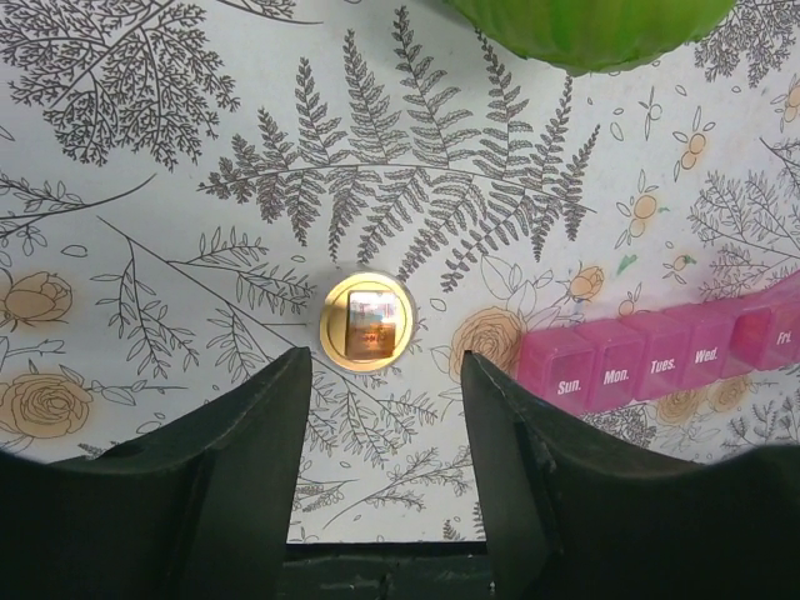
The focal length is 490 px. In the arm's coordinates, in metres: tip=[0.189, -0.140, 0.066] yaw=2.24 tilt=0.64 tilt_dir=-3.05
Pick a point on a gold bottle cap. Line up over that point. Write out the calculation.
Gold bottle cap: at (368, 321)
Spot straight below the gripper: (351, 323)
Offset right in the picture ≈ 0.006 m
Offset up in the picture ≈ 0.000 m
Picture right, in the arm's axes = (cos(yaw), sin(yaw)) = (cos(2.24), sin(2.24)) = (-0.620, 0.784)
Picture up, in the arm's axes = (-sin(yaw), cos(yaw)) = (-0.784, -0.620)
Move = offset right · picture right + offset up · picture up = 0.006 · (-0.620, 0.784) + 0.000 · (-0.784, -0.620) = (-0.004, 0.005) m
Goal = tip + move = (0.189, -0.140) + (-0.004, 0.005) = (0.185, -0.135) m
Length of the move = √((-0.004)² + 0.005²) = 0.006 m
Lined up already (within 0.02 m)? 0.006 < 0.02, so yes
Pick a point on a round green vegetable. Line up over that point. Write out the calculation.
Round green vegetable: at (581, 36)
Spot straight below the gripper: (351, 323)
Offset right in the picture ≈ 0.040 m
Offset up in the picture ≈ 0.088 m
Picture right, in the arm's axes = (cos(yaw), sin(yaw)) = (cos(2.24), sin(2.24)) = (-0.620, 0.784)
Picture up, in the arm's axes = (-sin(yaw), cos(yaw)) = (-0.784, -0.620)
Move = offset right · picture right + offset up · picture up = 0.040 · (-0.620, 0.784) + 0.088 · (-0.784, -0.620) = (-0.094, -0.023) m
Goal = tip + move = (0.189, -0.140) + (-0.094, -0.023) = (0.095, -0.163) m
Length of the move = √((-0.094)² + (-0.023)²) = 0.097 m
Lined up already (within 0.02 m)? 0.097 ≥ 0.02, so no
